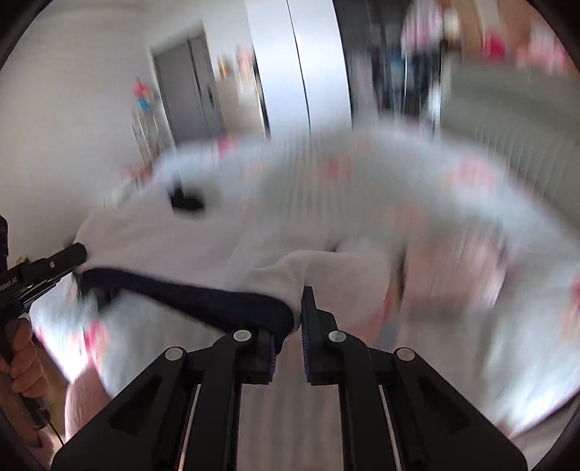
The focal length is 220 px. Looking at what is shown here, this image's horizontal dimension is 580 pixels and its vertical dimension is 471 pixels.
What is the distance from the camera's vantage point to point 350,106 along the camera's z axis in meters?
1.75

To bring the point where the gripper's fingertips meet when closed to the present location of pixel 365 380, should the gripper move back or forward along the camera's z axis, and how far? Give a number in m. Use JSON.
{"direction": "back", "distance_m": 0.075}

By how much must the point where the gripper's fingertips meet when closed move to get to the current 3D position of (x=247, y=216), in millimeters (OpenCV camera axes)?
(-115, -90, 469)

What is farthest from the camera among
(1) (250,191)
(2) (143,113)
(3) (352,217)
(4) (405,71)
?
(2) (143,113)

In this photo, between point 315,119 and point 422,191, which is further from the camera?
point 315,119

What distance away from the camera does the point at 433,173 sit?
54.7 cm

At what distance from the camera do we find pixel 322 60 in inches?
59.02

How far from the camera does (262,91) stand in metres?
1.78

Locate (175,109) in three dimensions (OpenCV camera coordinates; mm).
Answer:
(-1536, -1697, 2361)

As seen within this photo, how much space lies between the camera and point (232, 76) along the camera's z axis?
5.919ft

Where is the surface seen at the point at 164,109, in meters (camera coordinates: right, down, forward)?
(-1.720, -1.751, 2.355)

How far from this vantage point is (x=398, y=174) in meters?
0.60

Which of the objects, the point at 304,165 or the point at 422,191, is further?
the point at 304,165

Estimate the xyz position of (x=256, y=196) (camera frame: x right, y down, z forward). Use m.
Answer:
(-0.102, -0.124, 0.679)

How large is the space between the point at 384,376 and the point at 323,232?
429mm

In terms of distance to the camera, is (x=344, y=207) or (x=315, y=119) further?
(x=315, y=119)

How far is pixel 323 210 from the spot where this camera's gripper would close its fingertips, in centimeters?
44.3

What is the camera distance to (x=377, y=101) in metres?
1.67

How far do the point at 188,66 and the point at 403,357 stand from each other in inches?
122.26

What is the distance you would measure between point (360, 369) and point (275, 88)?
2.19 m

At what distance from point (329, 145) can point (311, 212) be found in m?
0.47

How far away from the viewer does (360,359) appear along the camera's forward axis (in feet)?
0.21

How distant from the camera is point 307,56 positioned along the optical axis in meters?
1.49

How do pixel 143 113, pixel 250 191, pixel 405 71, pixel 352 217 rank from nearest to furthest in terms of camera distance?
pixel 352 217 → pixel 250 191 → pixel 405 71 → pixel 143 113

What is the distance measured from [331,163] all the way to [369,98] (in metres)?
1.49

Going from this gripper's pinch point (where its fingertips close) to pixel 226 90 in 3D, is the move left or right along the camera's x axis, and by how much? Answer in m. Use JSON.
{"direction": "left", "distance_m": 0.662}

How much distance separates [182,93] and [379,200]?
2.89 m
